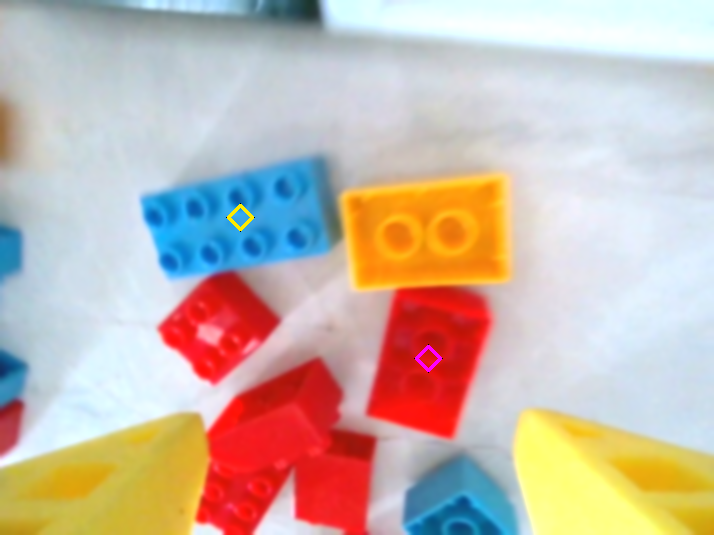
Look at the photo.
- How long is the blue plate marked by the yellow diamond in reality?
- 6.5 centimeters
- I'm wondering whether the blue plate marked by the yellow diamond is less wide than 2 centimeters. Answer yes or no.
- no
